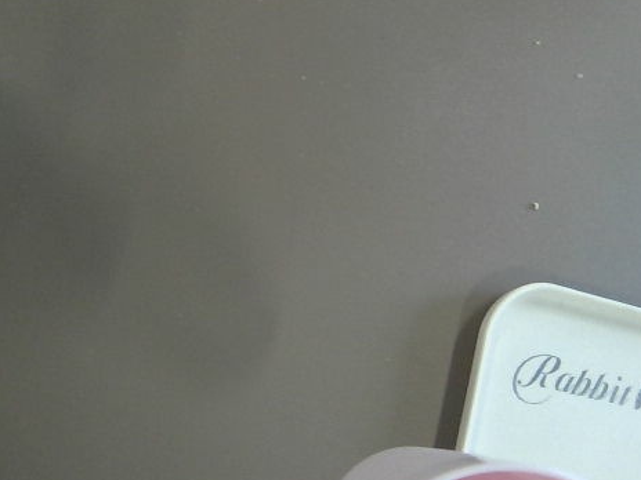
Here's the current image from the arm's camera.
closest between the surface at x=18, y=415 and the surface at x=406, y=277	the surface at x=18, y=415
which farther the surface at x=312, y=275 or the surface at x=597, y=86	the surface at x=597, y=86
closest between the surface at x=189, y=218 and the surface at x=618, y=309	the surface at x=189, y=218
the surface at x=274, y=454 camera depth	30 cm
